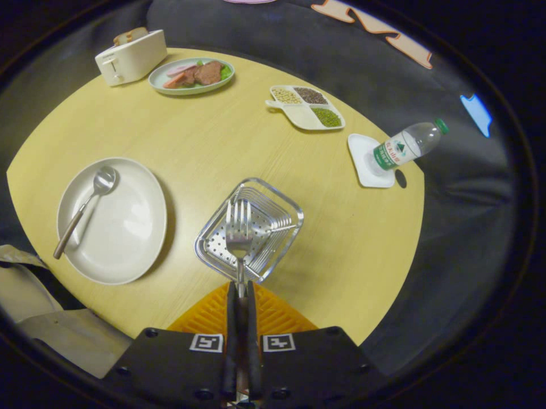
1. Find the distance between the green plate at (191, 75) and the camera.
11.2 in.
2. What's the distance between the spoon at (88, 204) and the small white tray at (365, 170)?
20.8 in.
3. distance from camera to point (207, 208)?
10.3 in.
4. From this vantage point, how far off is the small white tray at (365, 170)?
13.9 in.
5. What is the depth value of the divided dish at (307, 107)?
13.8 in.
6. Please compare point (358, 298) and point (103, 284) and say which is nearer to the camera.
Point (103, 284).
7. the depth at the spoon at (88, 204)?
7.6 in.
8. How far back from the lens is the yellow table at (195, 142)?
11.0 in.
